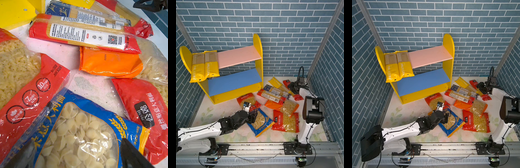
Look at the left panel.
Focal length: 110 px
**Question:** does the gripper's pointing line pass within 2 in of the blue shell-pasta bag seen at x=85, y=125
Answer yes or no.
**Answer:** No.

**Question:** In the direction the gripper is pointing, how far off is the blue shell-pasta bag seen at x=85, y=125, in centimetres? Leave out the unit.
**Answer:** 8.1

